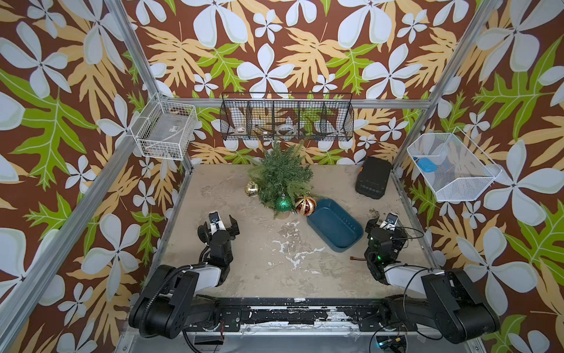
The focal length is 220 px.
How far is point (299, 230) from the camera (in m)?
0.98
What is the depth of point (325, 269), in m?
0.88
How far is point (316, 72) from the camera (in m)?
0.87
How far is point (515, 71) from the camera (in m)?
0.62
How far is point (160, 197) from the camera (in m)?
1.00
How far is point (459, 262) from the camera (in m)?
0.82
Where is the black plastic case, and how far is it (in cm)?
(373, 175), 115.0 cm
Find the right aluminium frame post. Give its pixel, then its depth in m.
(481, 18), 0.716 m
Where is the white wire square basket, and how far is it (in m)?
(166, 129), 0.875 m
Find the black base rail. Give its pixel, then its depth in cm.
(234, 314), 76.3 cm
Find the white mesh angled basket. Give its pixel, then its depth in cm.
(463, 171), 79.5 cm
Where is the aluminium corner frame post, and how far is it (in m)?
(119, 151), 0.707 m
